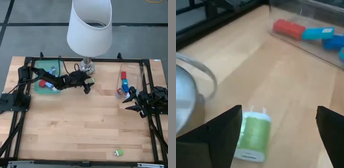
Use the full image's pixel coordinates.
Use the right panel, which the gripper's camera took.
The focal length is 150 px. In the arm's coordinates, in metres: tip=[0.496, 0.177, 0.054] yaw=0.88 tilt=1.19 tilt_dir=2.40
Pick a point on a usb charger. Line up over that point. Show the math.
Usb charger: at (253, 135)
Where the gripper would land: (271, 136)
Gap right in the image ~ -0.017 m
Gap up in the image ~ -0.003 m
Image right, in the arm's axes = (cos(yaw), sin(yaw)) = (cos(0.88), sin(0.88)) = (0.637, 0.771)
Image up, in the arm's axes = (-sin(yaw), cos(yaw)) = (-0.771, 0.637)
Move = gap right * image right + gap up * image up = -0.017 * (0.637, 0.771) + (-0.003) * (-0.771, 0.637) = (-0.009, -0.015) m
Target = tip + move = (0.496, 0.177) + (-0.009, -0.015) = (0.487, 0.162) m
Distance to move = sqrt((-0.009)**2 + (-0.015)**2) = 0.017 m
Lined up already (within 0.02 m)? 0.017 < 0.02, so yes
